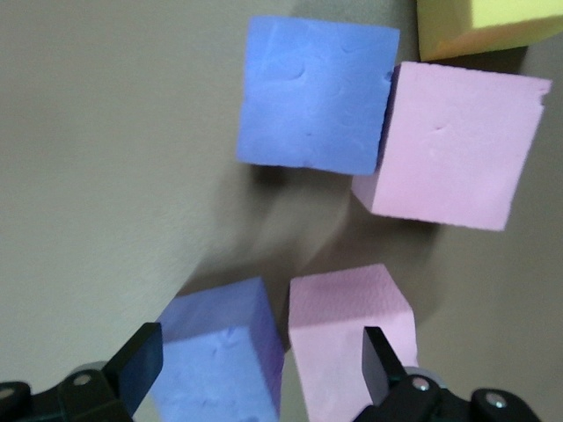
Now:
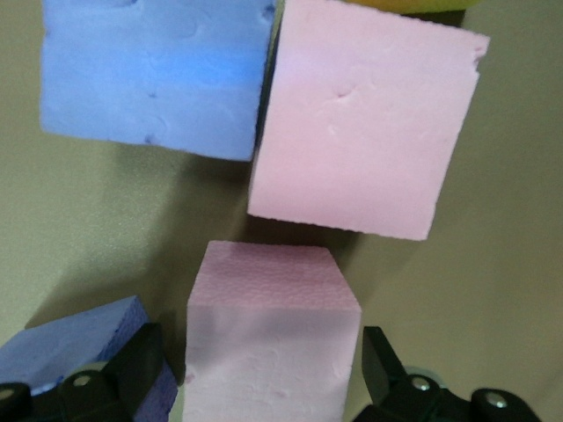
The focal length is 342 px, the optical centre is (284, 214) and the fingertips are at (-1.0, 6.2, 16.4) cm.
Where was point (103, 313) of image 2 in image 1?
[233, 289]
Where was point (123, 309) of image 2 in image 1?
[249, 287]
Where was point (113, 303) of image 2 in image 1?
[242, 282]
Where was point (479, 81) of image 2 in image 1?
[543, 112]
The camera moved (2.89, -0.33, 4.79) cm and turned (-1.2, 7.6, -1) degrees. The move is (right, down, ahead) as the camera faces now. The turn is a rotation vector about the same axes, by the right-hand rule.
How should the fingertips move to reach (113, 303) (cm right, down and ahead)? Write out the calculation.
Same point in image 1: (242, 282)
Lens distortion: small
Corrected for the turn = (242, 282) rotated by (1.2, -7.6, 1) degrees = (194, 275)
Disparity in x = 194 - 113 = 81 px
Pixels from centre = 194 - 284 = -90 px
Depth = (focal length * move right - pixels from centre * move ahead) / disparity = (342 * 2.89 - (-90) * 4.79) / 81 = (988.38 - (-431.1)) / 81 = 1419.48 / 81 = 17.5 cm
Right of the camera = (x - centre x) * depth / focal length = (113 - 284) * 17.5 / 342 = -8.8 cm
Down from the camera = (y - centre y) * depth / focal length = (303 - 214) * 17.5 / 342 = 4.6 cm
From the fingertips = (right, down, depth) - fingertips = (-8.8, 4.6, 17.5) - (-1.0, 6.2, 16.4) = (-7.8, -1.6, 1.1) cm
Is that point where the fingertips would close? no
